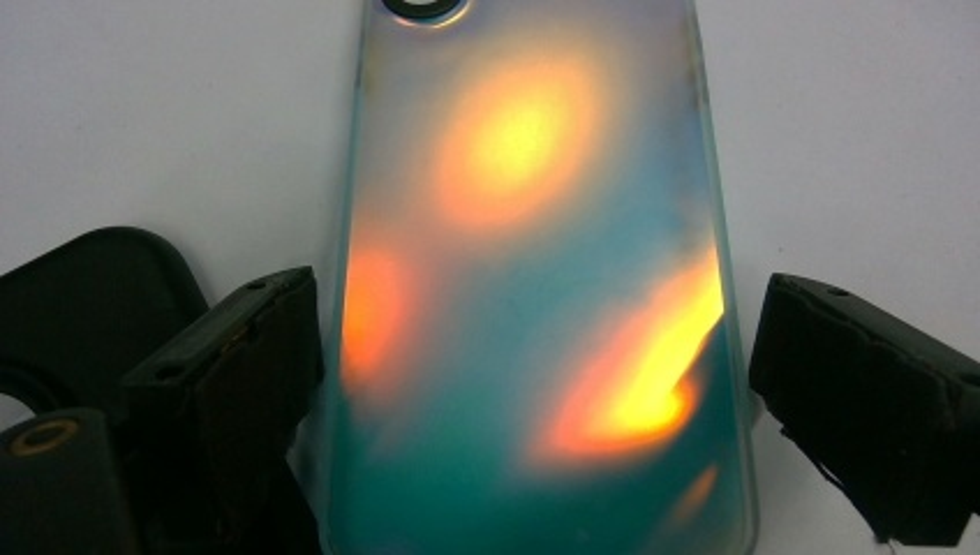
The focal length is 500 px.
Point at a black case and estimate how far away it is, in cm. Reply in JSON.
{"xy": [91, 301], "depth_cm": 8.9}
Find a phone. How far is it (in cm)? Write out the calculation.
Position in the image: (532, 301)
Endpoints: (333, 277), (731, 277)
Span in the image = 731 − 333 = 398 px
Real span ≈ 8.2 cm
Depth = focal length × real span ÷ span in the image = 500 × 8.2 ÷ 398 = 10.3 cm
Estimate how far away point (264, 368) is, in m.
0.069
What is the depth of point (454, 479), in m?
0.091
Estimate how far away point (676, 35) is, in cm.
12.0
